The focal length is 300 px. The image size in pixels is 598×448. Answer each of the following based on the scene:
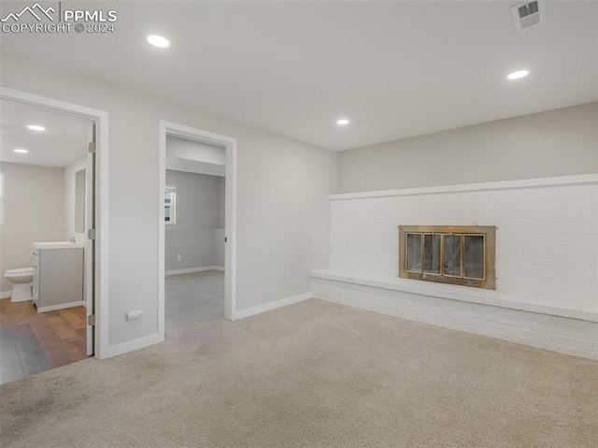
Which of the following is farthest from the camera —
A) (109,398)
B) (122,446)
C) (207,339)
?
(207,339)

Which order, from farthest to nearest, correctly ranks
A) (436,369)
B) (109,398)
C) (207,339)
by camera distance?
(207,339) → (436,369) → (109,398)

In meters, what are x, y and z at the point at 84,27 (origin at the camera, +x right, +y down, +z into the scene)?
(-1.35, -1.24, 1.87)

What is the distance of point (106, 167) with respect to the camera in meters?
2.58

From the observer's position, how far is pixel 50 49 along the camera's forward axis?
2.09 meters

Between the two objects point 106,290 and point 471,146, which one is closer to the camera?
point 106,290

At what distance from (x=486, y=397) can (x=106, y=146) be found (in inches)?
139

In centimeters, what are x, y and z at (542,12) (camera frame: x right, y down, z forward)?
(142, -123, 173)

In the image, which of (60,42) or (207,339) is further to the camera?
(207,339)

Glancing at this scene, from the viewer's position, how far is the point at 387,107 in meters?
3.17

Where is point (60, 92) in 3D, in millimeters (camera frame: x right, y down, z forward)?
(-1901, -1049, 2367)

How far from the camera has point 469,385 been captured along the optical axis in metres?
2.19

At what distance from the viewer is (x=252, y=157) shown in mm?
3807

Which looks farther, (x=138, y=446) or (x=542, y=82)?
(x=542, y=82)

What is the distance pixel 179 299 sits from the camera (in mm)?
4684

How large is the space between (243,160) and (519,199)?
321cm

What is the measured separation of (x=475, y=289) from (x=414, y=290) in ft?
2.20

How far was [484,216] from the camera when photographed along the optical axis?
3.54 metres

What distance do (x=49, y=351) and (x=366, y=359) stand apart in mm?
2980

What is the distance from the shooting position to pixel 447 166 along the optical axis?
12.8ft

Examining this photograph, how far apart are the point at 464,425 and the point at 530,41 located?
2508 mm

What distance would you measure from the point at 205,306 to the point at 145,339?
147 cm

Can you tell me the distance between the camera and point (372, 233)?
178 inches
